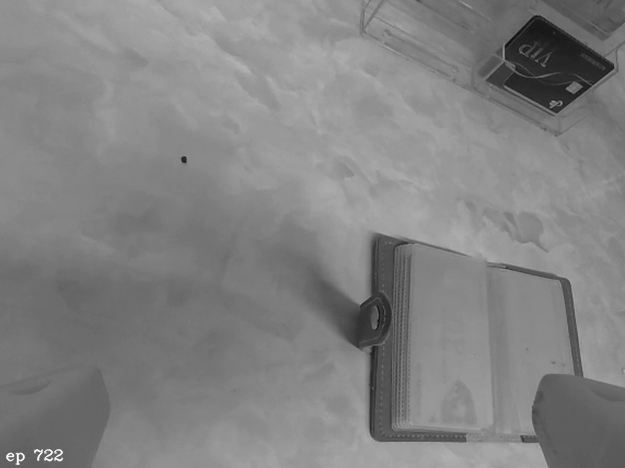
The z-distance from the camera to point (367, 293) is 23 cm.
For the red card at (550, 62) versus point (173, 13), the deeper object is the red card at (550, 62).
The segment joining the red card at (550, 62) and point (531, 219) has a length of 11 cm.
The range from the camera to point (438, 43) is 32 cm.
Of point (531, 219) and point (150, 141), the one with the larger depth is point (531, 219).
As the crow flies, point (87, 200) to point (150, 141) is 4 cm.
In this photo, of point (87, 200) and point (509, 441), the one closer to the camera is point (87, 200).
